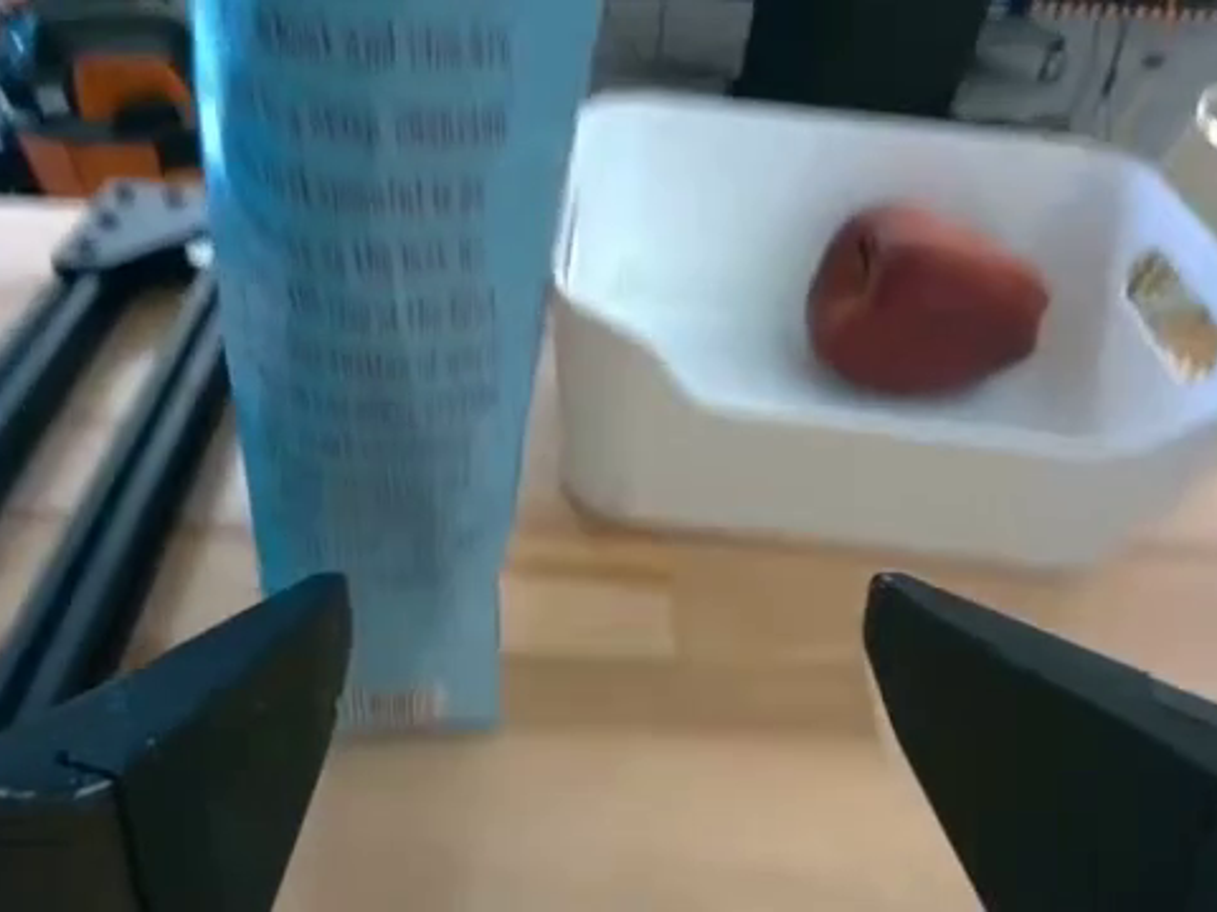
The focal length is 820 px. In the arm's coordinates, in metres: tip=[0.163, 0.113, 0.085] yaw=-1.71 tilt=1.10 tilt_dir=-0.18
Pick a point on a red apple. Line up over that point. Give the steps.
Red apple: pixel (926, 302)
Where the gripper would land: (543, 864)
Error right in the picture ~ 0.119 m
Error up in the picture ~ 0.158 m
Picture right, in the arm's axes = (cos(yaw), sin(yaw)) = (cos(-1.71), sin(-1.71)) = (-0.139, -0.990)
Picture up, in the arm's axes = (-sin(yaw), cos(yaw)) = (0.990, -0.139)
Move = error right * picture right + error up * picture up = 0.119 * (-0.139, -0.990) + 0.158 * (0.990, -0.139) = (0.140, -0.140) m
Target = tip + move = (0.163, 0.113) + (0.140, -0.140) = (0.303, -0.027) m
Length of the move = sqrt(0.140**2 + (-0.140)**2) = 0.198 m
Already lined up (within 0.02 m)? 0.198 >= 0.02, so no
